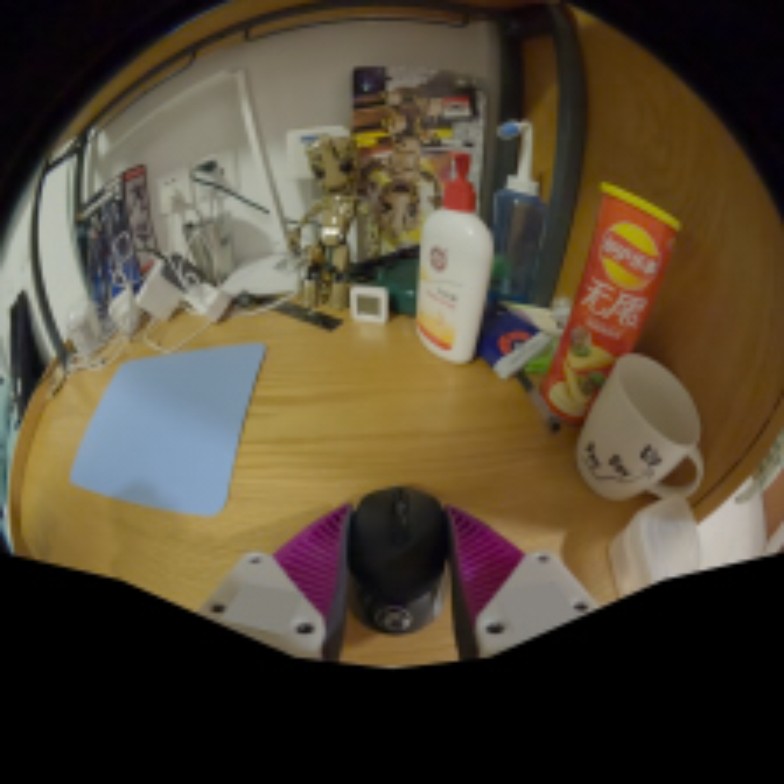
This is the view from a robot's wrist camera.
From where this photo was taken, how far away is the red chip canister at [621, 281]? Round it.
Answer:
The depth is 6 in.
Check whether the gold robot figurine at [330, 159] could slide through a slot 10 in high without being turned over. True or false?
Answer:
true
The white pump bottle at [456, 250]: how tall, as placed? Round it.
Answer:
I'd say 7 in.
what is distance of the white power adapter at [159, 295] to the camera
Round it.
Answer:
Looks like 14 in.
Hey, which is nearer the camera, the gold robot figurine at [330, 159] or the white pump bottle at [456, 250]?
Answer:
The white pump bottle is the nearer one.
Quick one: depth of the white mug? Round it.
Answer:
It's about 6 in away.
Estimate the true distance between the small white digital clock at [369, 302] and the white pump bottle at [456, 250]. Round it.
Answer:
6 in or so.
